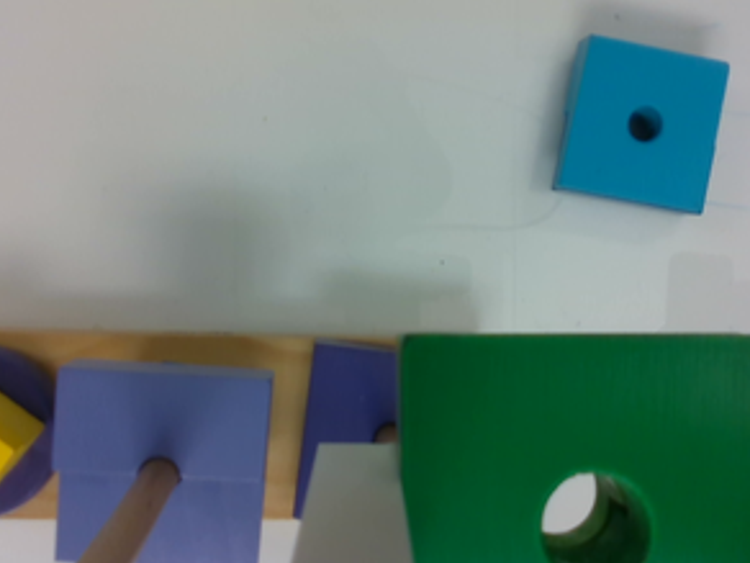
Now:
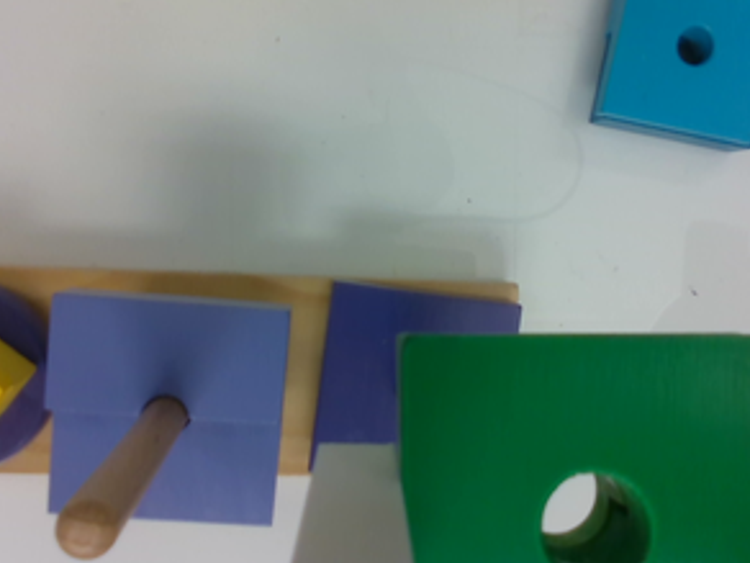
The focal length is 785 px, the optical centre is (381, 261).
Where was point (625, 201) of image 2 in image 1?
[586, 262]
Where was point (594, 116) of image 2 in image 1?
[555, 187]
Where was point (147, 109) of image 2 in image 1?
[146, 183]
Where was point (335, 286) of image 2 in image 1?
[316, 347]
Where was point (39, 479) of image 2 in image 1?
[48, 524]
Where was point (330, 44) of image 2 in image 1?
[312, 122]
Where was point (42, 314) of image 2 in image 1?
[50, 375]
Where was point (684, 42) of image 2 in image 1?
[635, 120]
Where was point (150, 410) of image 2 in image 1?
[145, 472]
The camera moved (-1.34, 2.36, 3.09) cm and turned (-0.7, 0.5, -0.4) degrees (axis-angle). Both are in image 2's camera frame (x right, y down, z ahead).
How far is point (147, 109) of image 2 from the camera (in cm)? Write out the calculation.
In image 1: (146, 183)
Lens distortion: small
Without the rotation = (146, 183) rotated by (0.7, -0.5, 0.4) degrees = (139, 171)
Disparity in y = 171 - 109 = 62 px
Pixels from centre = 171 - 261 = -90 px
Depth = (focal length * move down - pixels from centre * move ahead) / disparity = (785 * 2.36 - (-90) * 3.09) / 62 = (1852.6 - (-278.1)) / 62 = 2130.7 / 62 = 34.4 cm
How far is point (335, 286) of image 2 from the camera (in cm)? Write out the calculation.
In image 1: (316, 347)
Lens distortion: small
Without the rotation = (316, 347) rotated by (0.7, -0.5, 0.4) degrees = (309, 337)
Disparity in y = 337 - 286 = 51 px
Pixels from centre = 337 - 261 = 76 px
Depth = (focal length * move down - pixels from centre * move ahead) / disparity = (785 * 2.36 - 76 * 3.09) / 51 = (1852.6 - 234.84) / 51 = 1617.76 / 51 = 31.7 cm
